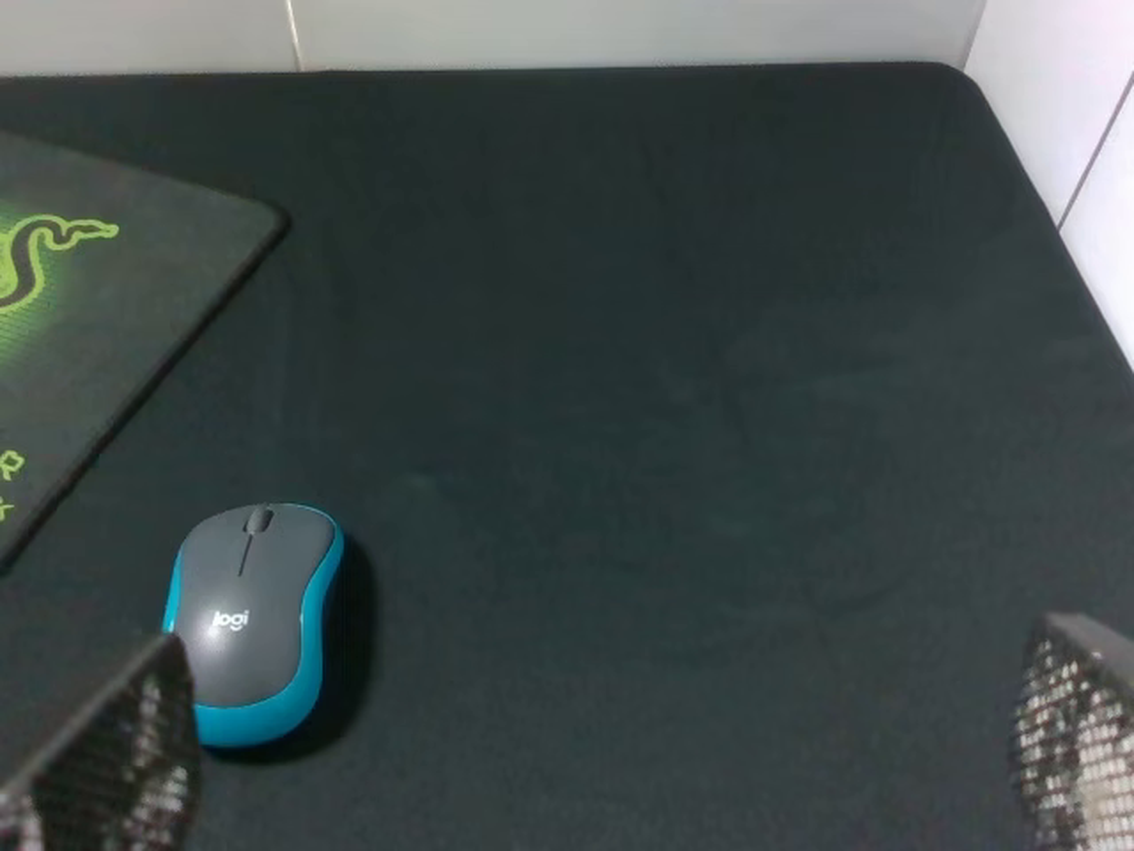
The real-world length of the mouse comes to approximately 0.087 m.
The breadth of the mouse is about 0.053 m.
